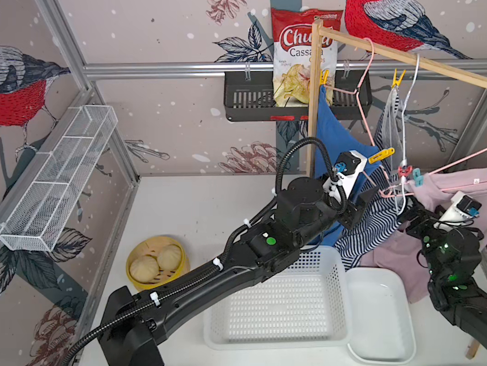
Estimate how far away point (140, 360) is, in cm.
41.9
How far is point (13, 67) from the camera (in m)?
0.726
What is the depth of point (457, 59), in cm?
96.1
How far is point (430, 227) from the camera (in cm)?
72.7
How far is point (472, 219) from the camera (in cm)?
66.0
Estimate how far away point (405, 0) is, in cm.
84.4
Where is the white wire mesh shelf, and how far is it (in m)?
(34, 223), 0.708 m
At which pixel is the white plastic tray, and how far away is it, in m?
(377, 325), 0.879 m
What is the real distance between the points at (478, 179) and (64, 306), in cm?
105.5
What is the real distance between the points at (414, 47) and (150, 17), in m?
0.726
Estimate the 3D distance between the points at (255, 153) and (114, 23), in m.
0.578
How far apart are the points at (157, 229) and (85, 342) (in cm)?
71.1
